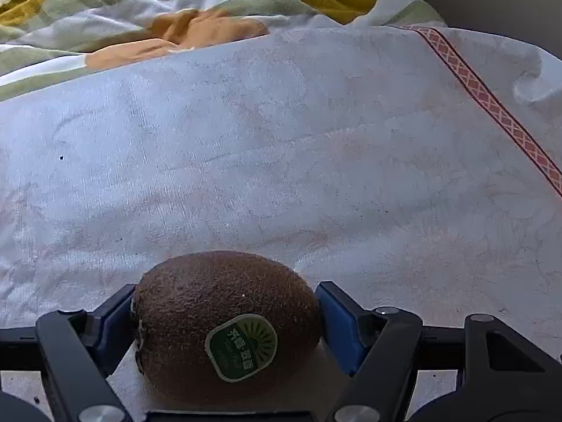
camera to the kiwi located at <224, 322> distance pls
[inches] Return JSON.
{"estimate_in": 4.4}
The kiwi located at <224, 322>: how wide? [inches] Return JSON.
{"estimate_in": 2.1}
depth of the pink printed cloth located at <446, 175>
[inches] Return JSON.
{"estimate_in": 8.2}
The pink printed cloth located at <446, 175> is how far from the kiwi located at <224, 322>? [inches] Return JSON.
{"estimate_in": 6.2}
